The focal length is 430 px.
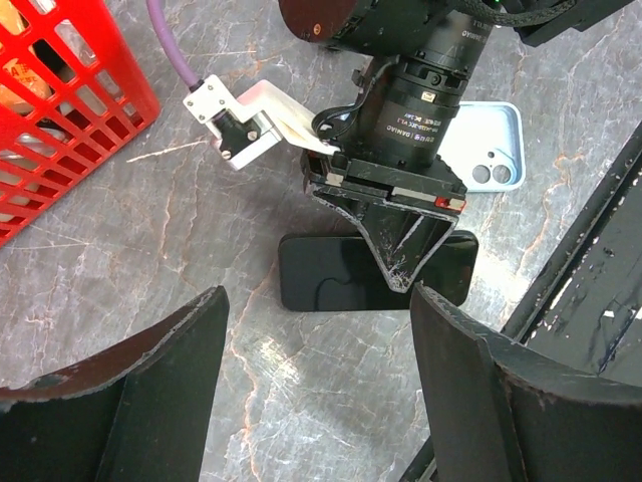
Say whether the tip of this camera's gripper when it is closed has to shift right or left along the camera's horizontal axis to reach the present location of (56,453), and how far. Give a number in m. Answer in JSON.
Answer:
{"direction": "left", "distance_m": 0.034}

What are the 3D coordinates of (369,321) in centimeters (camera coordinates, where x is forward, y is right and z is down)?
(35.2, 4.0, 6.6)

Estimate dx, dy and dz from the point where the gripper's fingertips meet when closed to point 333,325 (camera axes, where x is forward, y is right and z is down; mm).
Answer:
(202, 11, 50)

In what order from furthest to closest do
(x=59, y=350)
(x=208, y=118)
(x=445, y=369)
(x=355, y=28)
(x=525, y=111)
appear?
(x=525, y=111) > (x=59, y=350) > (x=208, y=118) > (x=355, y=28) > (x=445, y=369)

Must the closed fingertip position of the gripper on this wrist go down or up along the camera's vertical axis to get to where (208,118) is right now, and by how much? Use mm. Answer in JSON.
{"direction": "up", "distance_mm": 86}

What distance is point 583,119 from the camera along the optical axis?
1.219 ft

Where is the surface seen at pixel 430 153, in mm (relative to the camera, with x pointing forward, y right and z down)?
(253, 64, -51)

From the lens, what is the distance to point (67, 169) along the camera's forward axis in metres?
0.321

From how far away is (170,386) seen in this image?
0.092 metres

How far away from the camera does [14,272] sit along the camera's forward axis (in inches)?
13.90

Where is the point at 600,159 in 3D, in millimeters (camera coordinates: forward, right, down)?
(368, 241, -70)

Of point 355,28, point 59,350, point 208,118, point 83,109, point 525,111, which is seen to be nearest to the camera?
point 355,28

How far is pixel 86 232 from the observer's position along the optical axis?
0.357 meters

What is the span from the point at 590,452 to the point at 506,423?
2.0 centimetres

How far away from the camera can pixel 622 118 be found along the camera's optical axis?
372mm

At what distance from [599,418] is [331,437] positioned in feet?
1.066

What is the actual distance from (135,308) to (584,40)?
45.0 cm

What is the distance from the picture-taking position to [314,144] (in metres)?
0.246

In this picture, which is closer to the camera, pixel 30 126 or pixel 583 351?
pixel 30 126

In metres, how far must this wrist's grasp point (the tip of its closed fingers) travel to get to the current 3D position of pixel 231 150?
0.131

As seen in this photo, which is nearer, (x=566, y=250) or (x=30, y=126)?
(x=30, y=126)

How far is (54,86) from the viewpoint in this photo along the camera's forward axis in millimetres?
242

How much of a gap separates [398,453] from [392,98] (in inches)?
10.61

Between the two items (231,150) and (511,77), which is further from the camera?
(511,77)

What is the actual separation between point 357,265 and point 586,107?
247mm

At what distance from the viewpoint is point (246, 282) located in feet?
1.163

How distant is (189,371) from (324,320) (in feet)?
0.828
